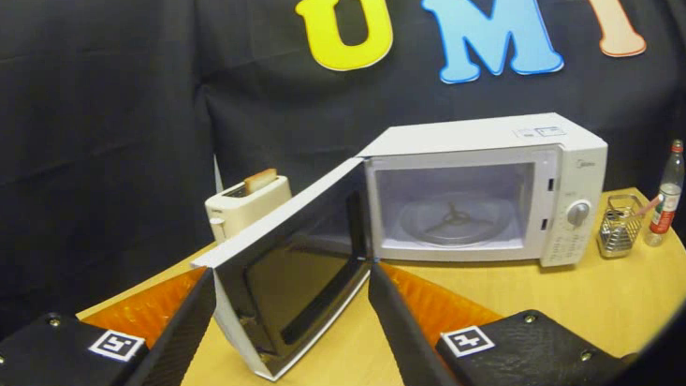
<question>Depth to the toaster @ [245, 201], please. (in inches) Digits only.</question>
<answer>24.6</answer>
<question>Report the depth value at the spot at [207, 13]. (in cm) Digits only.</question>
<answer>89.7</answer>
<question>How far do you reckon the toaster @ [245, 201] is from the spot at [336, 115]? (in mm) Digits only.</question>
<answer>451</answer>
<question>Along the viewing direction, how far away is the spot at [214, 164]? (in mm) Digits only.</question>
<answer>1108</answer>
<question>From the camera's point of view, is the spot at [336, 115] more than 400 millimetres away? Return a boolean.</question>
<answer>True</answer>
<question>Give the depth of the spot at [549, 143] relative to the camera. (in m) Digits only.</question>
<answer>0.385</answer>
